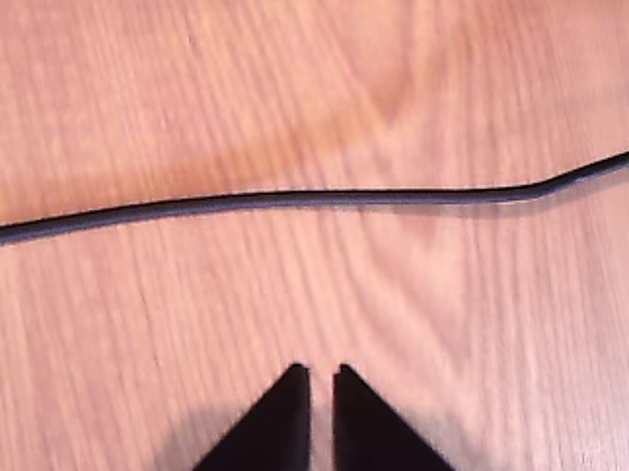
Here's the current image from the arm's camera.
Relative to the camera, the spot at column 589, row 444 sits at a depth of 259 mm.
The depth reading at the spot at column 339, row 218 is 243 mm.
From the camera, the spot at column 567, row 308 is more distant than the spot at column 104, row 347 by 37 mm.
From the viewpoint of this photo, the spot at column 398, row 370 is 244 mm away.
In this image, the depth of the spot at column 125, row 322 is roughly 225 mm.
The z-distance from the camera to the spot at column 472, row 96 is 257 mm.
